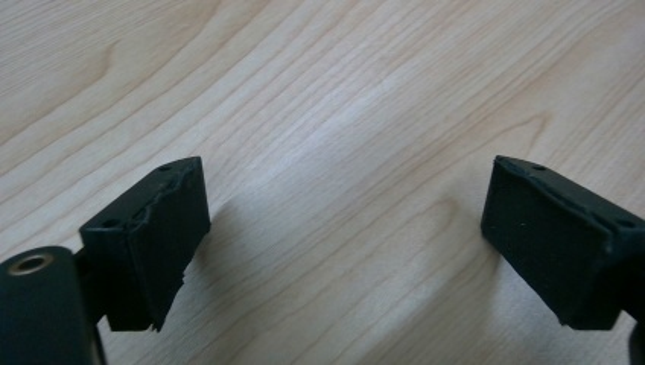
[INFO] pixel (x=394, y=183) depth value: 4 in
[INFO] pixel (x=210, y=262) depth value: 4 in
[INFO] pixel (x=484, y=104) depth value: 5 in
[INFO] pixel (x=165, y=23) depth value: 5 in
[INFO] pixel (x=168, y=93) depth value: 5 in
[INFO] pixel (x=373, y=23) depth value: 5 in
